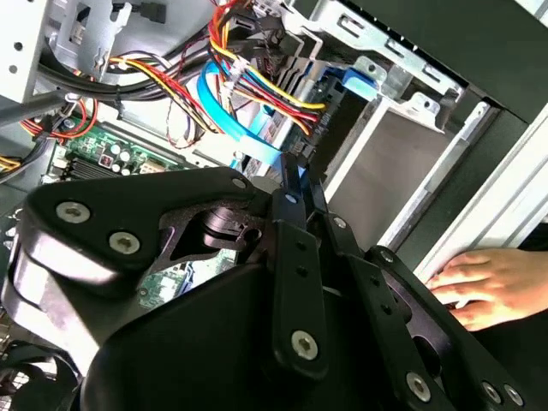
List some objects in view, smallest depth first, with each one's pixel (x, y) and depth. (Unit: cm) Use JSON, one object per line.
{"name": "multicolored wire bundle", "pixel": [252, 86], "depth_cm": 16.0}
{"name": "multicolored wire bundle", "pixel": [179, 94], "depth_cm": 23.4}
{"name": "black cable bundle", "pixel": [146, 90], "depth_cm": 25.4}
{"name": "multicolored wire bundle", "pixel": [33, 128], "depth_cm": 25.6}
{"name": "black cable bundle", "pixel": [43, 144], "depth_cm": 29.0}
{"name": "green circuit board", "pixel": [96, 146], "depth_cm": 30.4}
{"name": "green circuit board", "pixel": [156, 289], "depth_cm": 37.6}

